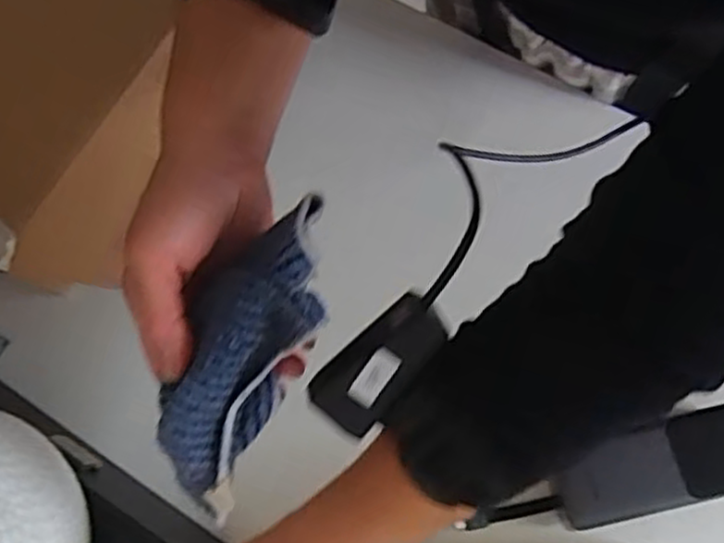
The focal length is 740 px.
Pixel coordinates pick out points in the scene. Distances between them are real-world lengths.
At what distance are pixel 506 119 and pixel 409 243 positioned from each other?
0.125 meters

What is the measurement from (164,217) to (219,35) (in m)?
0.096

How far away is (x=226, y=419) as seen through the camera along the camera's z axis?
0.340 meters

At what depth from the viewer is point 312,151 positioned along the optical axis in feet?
1.857

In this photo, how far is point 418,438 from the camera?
0.332 m

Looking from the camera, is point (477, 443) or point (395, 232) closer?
point (477, 443)

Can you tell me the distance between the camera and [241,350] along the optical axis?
1.052ft

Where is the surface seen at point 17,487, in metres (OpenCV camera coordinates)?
(-0.171, 0.107, 0.369)

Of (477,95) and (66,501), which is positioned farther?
(477,95)

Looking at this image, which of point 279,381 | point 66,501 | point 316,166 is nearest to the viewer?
point 279,381

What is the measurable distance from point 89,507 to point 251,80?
0.267m

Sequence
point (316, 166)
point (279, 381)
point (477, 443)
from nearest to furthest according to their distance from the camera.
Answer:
point (477, 443), point (279, 381), point (316, 166)

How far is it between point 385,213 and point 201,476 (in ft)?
0.937

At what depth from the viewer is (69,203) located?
0.493m

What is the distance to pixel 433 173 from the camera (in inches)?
22.90

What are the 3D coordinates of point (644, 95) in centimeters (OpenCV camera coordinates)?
(20.3, -12.6, 52.5)

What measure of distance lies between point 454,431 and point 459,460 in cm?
1.3

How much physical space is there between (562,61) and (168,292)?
1.135 feet

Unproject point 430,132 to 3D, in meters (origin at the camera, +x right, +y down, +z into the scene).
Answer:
(0.054, -0.109, 0.580)

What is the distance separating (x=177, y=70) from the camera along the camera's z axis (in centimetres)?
36.3

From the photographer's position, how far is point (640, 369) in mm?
287

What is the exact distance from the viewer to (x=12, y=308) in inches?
26.48

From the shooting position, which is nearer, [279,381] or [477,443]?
[477,443]
